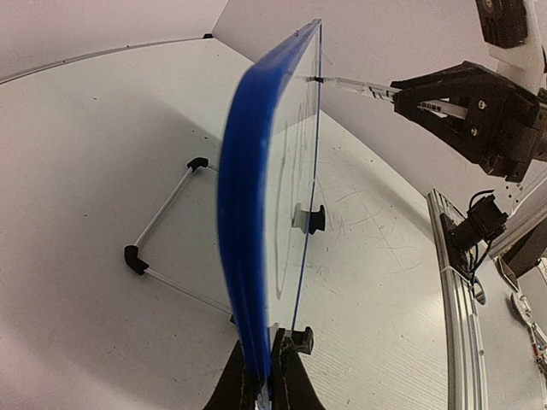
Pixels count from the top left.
My fingers need to get to the glossy blue-framed rectangular whiteboard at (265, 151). Left or right, up or down, forward or back, by how much each? -> Left by 0 cm, up by 8 cm, back by 2 cm.
